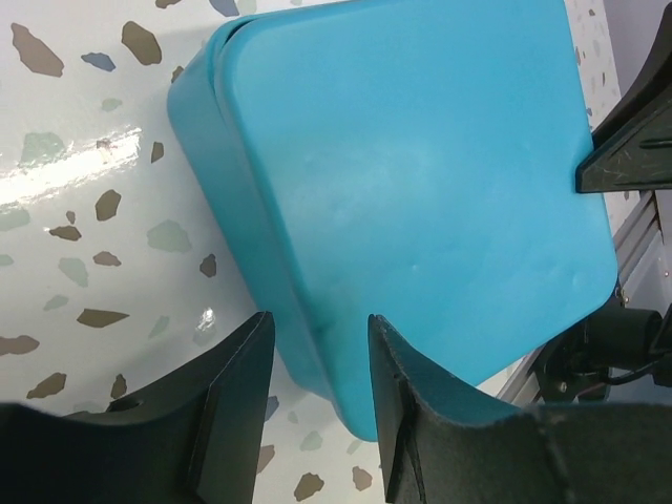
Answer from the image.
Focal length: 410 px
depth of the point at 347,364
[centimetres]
approximately 16.7 cm
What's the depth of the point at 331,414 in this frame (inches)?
approximately 9.5 in
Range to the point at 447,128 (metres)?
approximately 0.180 m
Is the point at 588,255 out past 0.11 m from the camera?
yes
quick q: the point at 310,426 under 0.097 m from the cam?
no
